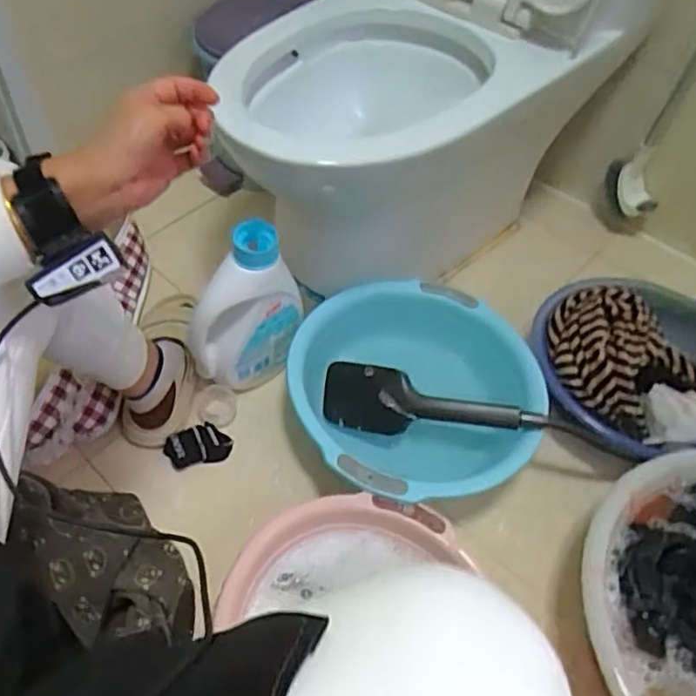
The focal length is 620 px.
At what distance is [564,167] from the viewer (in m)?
1.101

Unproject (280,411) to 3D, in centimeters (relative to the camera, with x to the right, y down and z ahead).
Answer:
(-10.0, 8.7, 87.4)

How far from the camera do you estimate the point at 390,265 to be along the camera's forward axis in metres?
0.968

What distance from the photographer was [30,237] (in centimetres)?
39.9

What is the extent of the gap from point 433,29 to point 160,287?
55.7cm

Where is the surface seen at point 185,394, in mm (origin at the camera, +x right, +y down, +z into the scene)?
(-231, 64, 855)

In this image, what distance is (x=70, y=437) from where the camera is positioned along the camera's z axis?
2.485 ft

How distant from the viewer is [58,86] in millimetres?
978

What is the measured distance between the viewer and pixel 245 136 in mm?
648

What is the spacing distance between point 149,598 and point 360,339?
433 millimetres

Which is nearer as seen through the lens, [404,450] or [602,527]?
[602,527]

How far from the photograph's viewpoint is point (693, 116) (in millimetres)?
1016

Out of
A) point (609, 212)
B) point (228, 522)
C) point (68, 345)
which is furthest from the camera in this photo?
point (609, 212)

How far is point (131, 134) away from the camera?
41.8cm

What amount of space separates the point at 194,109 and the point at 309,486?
52.9 centimetres

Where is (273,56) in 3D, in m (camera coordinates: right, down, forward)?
(-0.101, -0.389, 0.800)

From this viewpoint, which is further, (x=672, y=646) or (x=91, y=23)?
(x=91, y=23)

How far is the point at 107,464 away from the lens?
2.667 ft

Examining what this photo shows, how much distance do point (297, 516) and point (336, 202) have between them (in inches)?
15.02

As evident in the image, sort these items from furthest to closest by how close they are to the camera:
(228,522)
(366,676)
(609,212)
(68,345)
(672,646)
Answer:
(609,212), (228,522), (672,646), (68,345), (366,676)

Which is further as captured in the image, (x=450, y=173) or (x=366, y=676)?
(x=450, y=173)

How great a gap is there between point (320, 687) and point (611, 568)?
0.534 m

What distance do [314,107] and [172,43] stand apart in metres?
0.264
